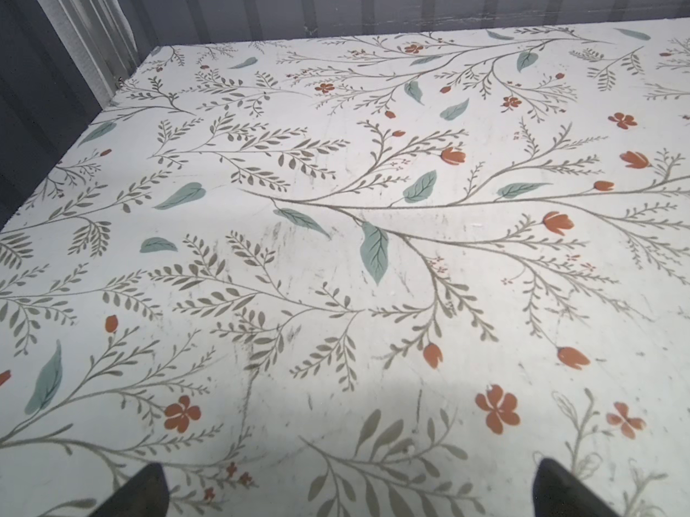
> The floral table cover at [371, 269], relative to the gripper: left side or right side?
right
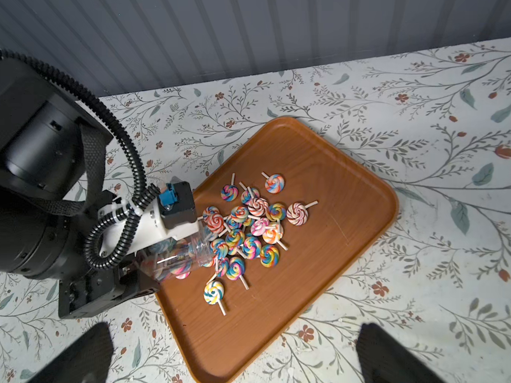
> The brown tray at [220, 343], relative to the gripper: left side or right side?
left
